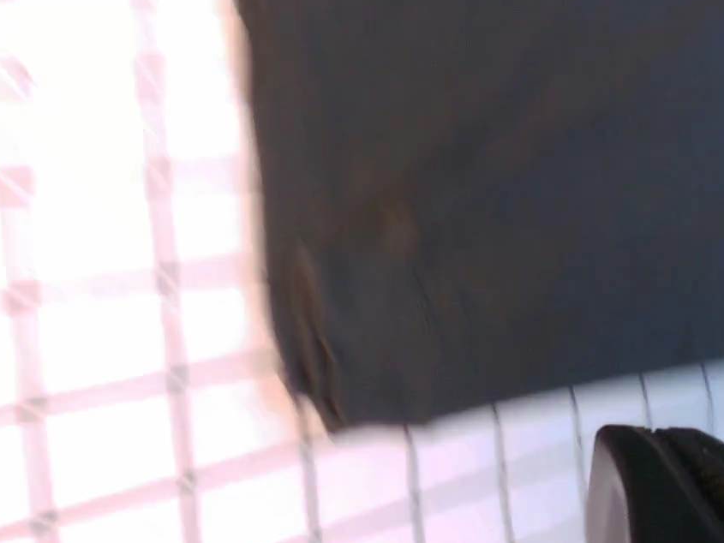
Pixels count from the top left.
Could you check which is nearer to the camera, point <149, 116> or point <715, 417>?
Point <149, 116>.
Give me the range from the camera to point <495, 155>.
35.2 centimetres.
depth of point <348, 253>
31.2 centimetres.
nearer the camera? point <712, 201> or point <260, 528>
Point <260, 528>.
